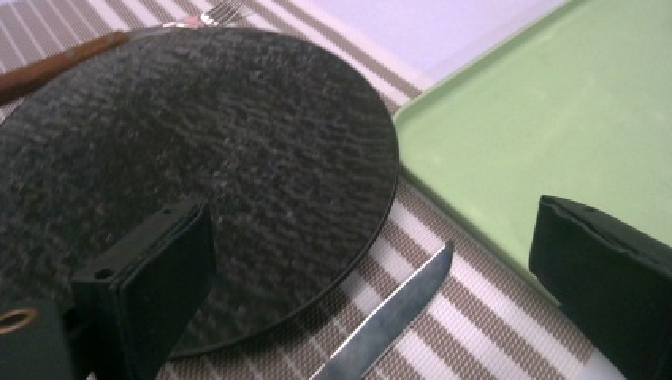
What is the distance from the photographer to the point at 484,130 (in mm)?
219

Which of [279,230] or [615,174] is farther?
[615,174]

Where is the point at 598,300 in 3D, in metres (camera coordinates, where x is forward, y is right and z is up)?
(0.071, 0.055, -0.023)

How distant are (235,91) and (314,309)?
0.469ft

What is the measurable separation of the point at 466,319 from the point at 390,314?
35 mm

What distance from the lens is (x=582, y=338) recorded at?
15.4cm

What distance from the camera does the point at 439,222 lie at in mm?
185

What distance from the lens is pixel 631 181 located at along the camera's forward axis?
0.202 meters

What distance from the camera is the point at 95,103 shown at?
0.647ft

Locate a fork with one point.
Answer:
[222,13]

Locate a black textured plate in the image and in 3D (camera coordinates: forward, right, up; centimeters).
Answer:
[198, 149], at (19.4, -7.8, 2.3)

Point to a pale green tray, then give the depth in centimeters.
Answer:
[539,135], 21.9 centimeters

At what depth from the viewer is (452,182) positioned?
0.644 feet

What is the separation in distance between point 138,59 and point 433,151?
0.194 m

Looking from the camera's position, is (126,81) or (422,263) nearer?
(422,263)

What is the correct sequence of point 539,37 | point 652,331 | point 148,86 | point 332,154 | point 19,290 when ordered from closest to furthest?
point 652,331 → point 19,290 → point 332,154 → point 148,86 → point 539,37

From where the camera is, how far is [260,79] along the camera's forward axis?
222mm

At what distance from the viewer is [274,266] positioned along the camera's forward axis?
15.1 centimetres

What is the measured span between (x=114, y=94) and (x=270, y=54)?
97mm

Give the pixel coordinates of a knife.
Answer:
[389,315]

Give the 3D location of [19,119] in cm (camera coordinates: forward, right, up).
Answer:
(18.2, -16.8, 3.8)
